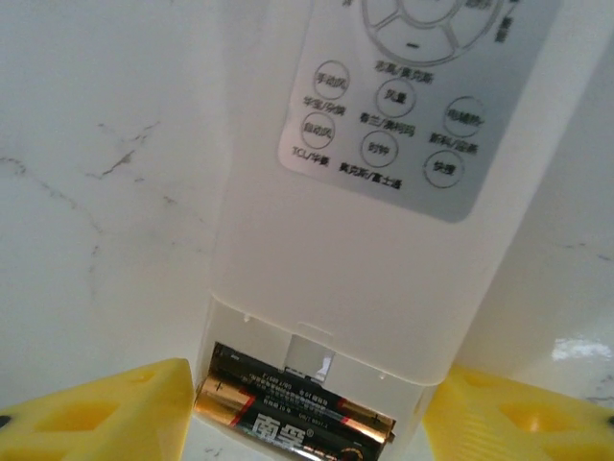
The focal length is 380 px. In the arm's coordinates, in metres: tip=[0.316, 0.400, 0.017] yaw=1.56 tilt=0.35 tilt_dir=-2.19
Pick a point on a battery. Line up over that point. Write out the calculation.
Battery: at (256, 375)
Going straight down, the gripper lands at: (309, 379)
Error right in the picture ≈ -0.009 m
Error up in the picture ≈ 0.006 m
Picture right, in the arm's axes = (cos(yaw), sin(yaw)) = (cos(1.56), sin(1.56)) = (0.011, 1.000)
Picture up, in the arm's axes = (-sin(yaw), cos(yaw)) = (-1.000, 0.011)
Move = error right * picture right + error up * picture up = -0.009 * (0.011, 1.000) + 0.006 * (-1.000, 0.011) = (-0.006, -0.009) m
Goal = tip + move = (0.316, 0.400) + (-0.006, -0.009) = (0.310, 0.391) m
Distance to move = sqrt((-0.006)^2 + (-0.009)^2) = 0.011 m
Lined up to begin with (within 0.02 m)? 0.011 < 0.02, so yes
